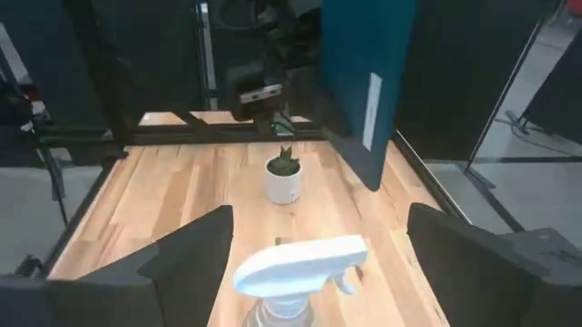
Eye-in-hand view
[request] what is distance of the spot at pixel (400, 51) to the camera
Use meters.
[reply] About 0.185 metres.
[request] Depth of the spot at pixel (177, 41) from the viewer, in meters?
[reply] 1.333 metres, roughly.
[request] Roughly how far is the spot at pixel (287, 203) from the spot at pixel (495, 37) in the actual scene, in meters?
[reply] Around 1.526 metres, point to point.
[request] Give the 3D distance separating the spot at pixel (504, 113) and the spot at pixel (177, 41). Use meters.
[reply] Straight line: 3.055 metres.
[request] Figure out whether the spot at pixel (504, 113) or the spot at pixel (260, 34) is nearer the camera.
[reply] That would be the spot at pixel (260, 34).
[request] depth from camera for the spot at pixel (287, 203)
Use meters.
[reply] Depth: 0.617 metres.
